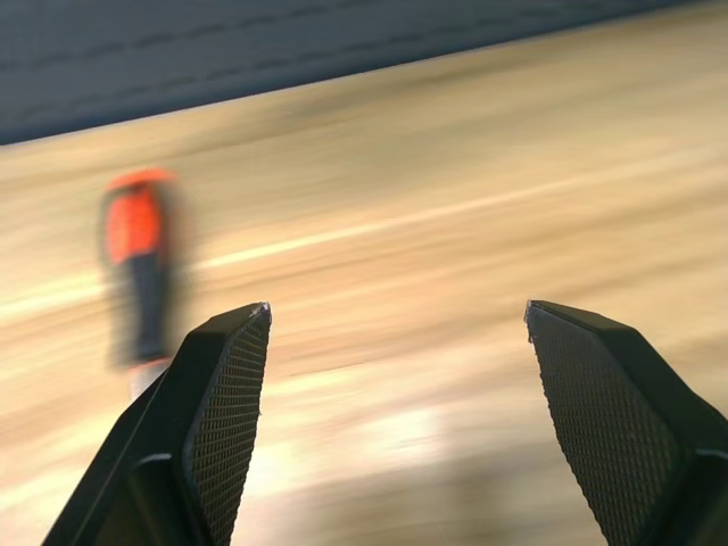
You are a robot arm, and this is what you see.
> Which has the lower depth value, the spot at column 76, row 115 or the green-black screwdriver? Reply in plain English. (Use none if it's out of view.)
none
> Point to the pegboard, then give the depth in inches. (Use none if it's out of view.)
none
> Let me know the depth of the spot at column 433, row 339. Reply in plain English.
The distance from the camera to the spot at column 433, row 339 is 7.2 inches.
